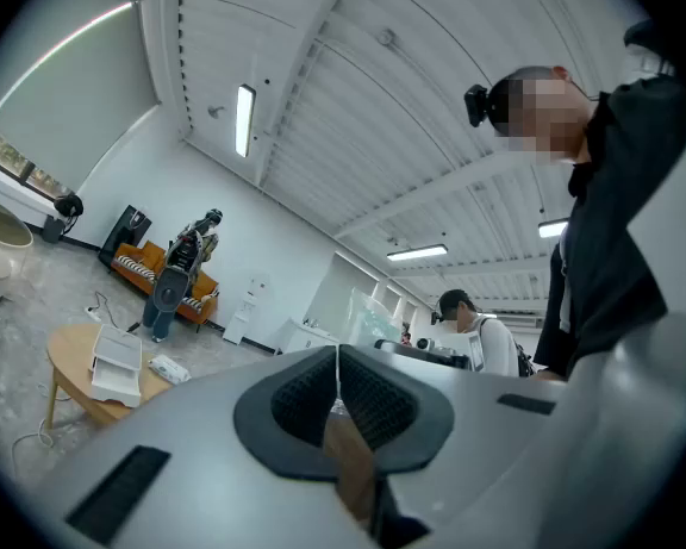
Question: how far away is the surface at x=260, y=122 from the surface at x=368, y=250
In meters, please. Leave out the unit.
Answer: 2.99

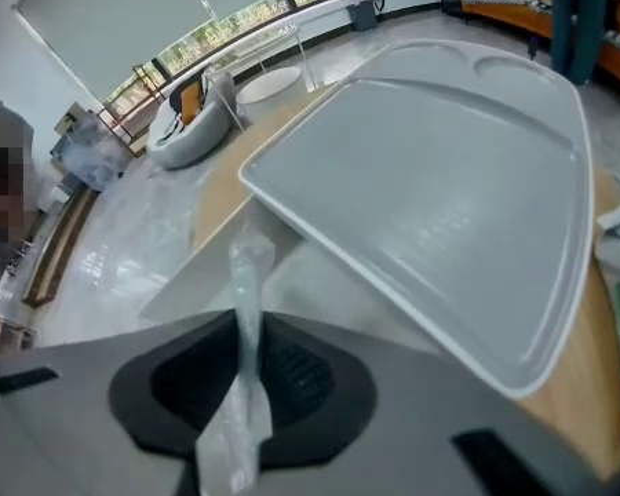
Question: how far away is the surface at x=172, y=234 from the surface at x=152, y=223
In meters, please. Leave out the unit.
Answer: 0.29

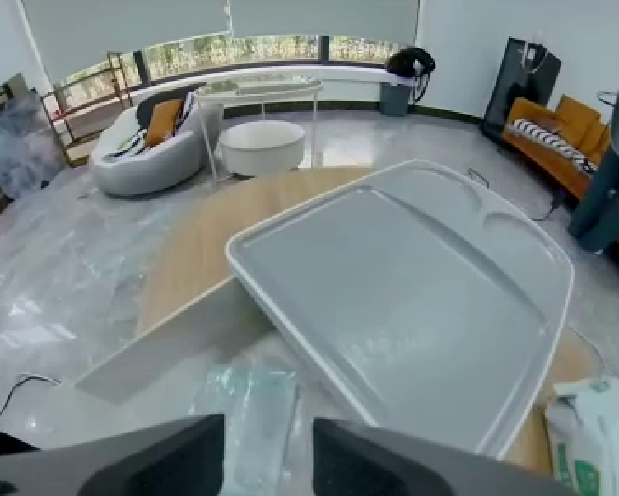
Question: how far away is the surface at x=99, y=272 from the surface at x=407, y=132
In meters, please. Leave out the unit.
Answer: 2.41

